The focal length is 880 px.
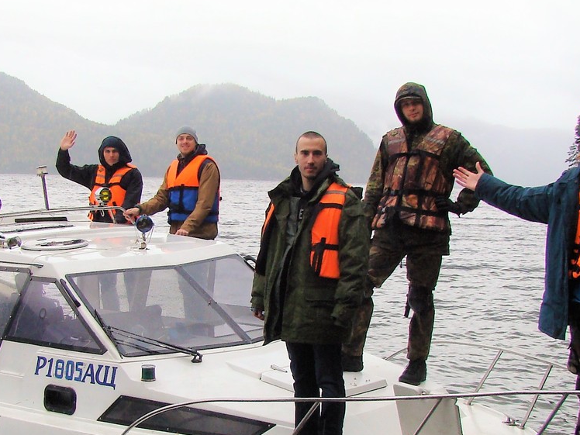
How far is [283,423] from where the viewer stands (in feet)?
18.2

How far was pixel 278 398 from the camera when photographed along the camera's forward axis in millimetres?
5413

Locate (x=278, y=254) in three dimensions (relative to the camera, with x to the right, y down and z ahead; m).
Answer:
(-0.07, 0.22, 5.28)

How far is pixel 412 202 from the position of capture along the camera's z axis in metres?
6.22

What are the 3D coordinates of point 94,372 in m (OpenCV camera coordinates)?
(-1.36, 1.08, 6.04)

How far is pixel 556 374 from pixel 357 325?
8258mm

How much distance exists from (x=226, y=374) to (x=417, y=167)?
1967 millimetres

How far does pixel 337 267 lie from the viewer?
16.4 ft

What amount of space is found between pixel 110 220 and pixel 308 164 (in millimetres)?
4077

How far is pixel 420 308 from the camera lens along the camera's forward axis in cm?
639

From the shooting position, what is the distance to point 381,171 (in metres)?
6.49

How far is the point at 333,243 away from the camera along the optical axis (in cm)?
502

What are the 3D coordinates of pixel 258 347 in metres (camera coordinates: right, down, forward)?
(-0.24, 0.99, 6.65)

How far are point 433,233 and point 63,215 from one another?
3.86 meters

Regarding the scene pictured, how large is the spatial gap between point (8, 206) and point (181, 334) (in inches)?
2236

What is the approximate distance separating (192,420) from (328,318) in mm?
1283

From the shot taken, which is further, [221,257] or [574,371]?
[221,257]

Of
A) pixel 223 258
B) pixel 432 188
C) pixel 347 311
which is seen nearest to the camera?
pixel 347 311

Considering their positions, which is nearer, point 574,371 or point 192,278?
point 574,371

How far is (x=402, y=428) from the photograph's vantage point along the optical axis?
17.9 ft

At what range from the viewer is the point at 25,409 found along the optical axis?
20.6ft

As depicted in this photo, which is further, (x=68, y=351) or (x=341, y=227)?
(x=68, y=351)

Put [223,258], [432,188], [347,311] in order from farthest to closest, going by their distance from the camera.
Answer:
[223,258], [432,188], [347,311]
